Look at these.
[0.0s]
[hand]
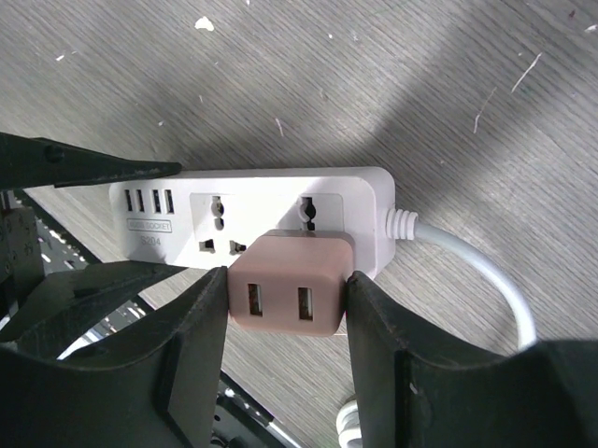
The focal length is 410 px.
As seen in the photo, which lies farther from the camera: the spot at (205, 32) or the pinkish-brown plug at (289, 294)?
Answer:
the spot at (205, 32)
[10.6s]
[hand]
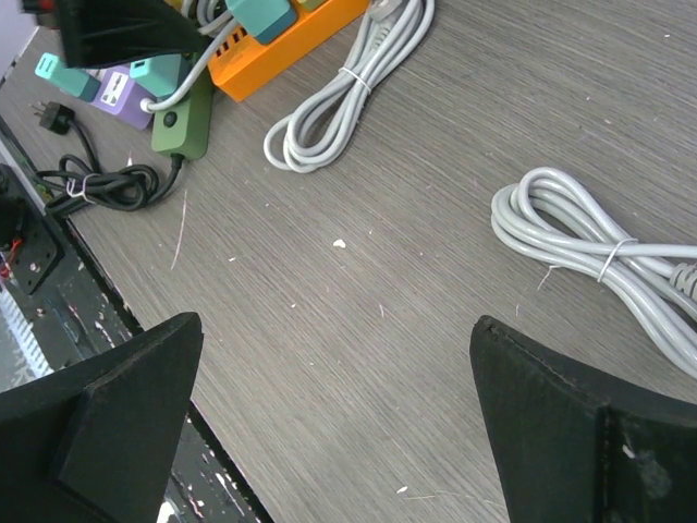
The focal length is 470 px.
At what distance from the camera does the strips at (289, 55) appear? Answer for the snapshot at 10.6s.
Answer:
about 16.6in
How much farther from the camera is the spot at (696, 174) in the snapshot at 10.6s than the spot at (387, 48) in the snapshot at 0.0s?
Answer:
3.9in
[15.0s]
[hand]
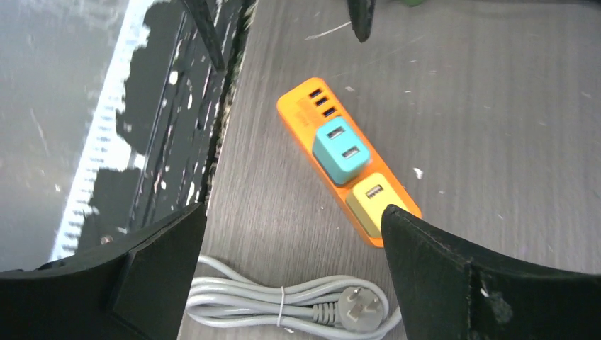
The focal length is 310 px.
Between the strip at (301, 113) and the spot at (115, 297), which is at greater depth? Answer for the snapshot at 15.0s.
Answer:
the strip at (301, 113)
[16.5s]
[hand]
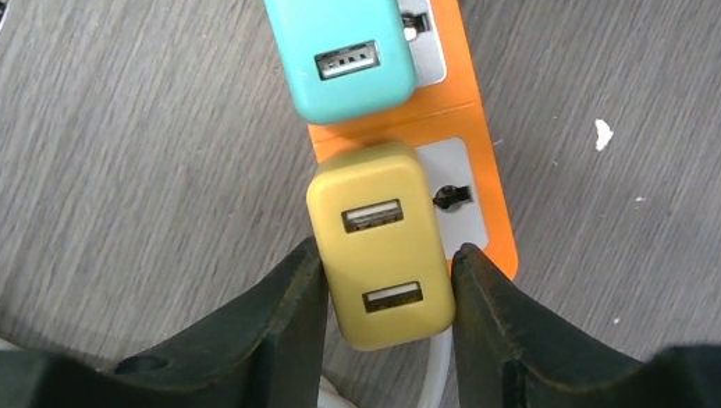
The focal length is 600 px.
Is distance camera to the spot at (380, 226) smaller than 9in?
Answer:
yep
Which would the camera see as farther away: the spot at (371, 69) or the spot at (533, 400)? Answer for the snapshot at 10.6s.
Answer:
the spot at (371, 69)
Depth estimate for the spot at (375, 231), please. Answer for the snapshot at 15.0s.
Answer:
about 8.4in
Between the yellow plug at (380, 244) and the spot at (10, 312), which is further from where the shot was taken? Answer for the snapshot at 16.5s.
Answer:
the spot at (10, 312)
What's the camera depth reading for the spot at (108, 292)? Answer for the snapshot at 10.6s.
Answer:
about 19.0in
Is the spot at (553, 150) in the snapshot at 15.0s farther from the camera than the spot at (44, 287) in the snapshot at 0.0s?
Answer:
yep
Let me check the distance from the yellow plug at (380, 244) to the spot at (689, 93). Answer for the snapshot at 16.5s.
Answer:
about 5.5in
